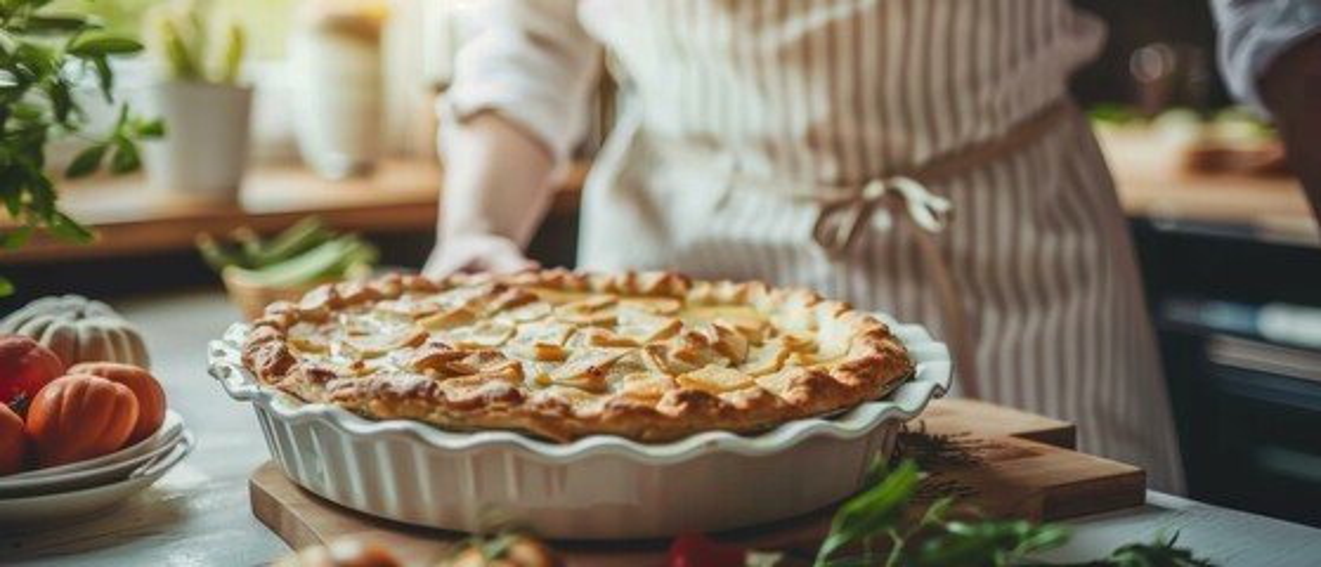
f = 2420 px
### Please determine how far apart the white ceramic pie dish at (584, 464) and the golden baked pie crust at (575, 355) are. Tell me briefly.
108 mm

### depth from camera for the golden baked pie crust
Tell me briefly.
Approximately 1043 mm.

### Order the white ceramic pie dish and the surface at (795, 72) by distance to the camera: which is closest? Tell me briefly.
Closer: the white ceramic pie dish

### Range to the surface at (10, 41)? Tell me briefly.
Approximately 1030 mm.

